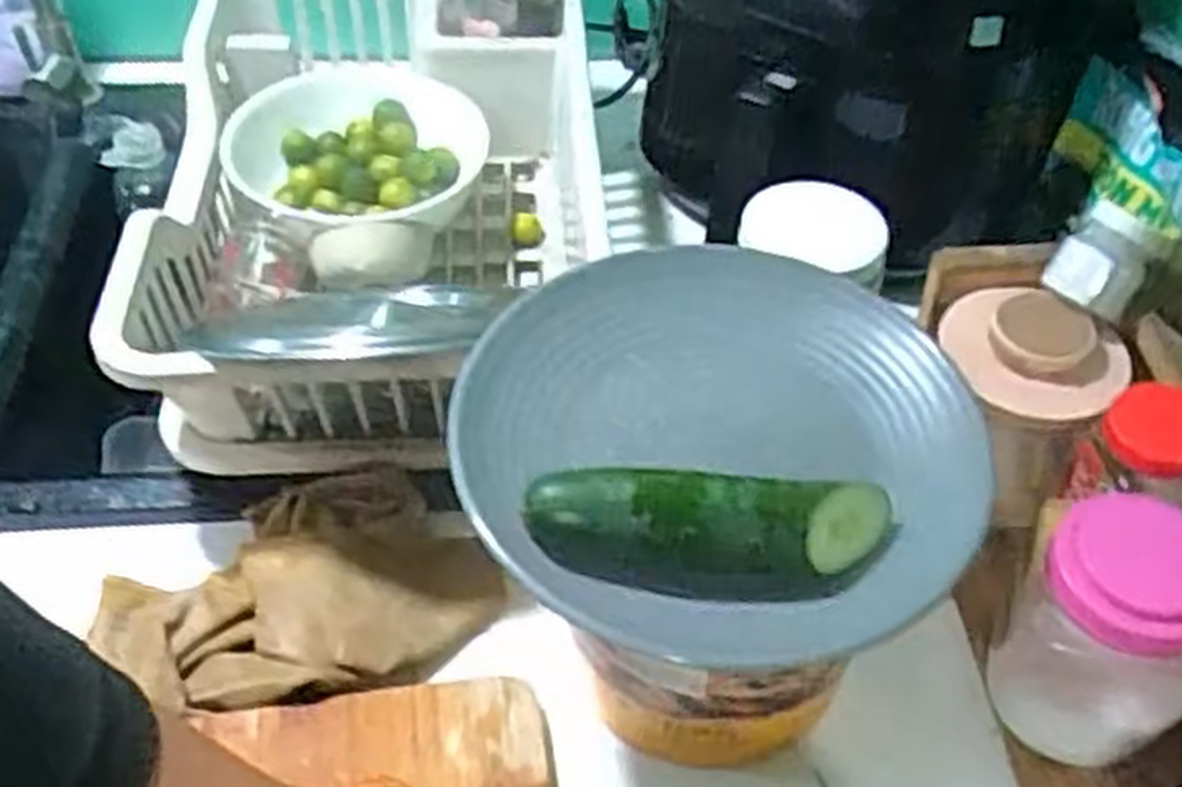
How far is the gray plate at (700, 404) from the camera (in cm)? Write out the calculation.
Edge pixels: (448, 456), (991, 456)
Actual size: about 25.1 cm
Size in pixels = 991 - 448 = 543 px
Focal length: about 1160 px
Distance from the camera = focal length * actual size / size in pixels = 1160 * 25.1 / 543 = 53.6 cm
